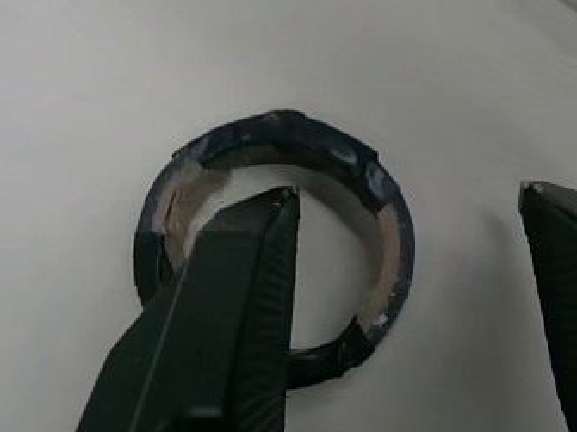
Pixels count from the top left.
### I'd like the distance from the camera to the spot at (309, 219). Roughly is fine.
That's 0.11m.

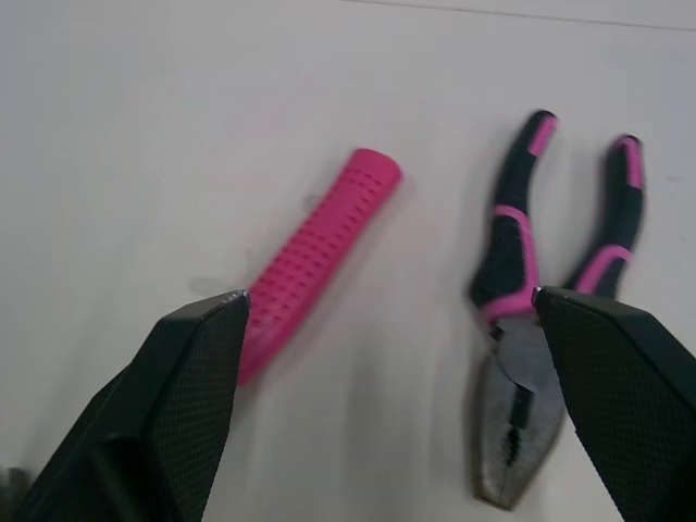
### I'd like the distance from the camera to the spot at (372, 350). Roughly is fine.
That's 0.15m.

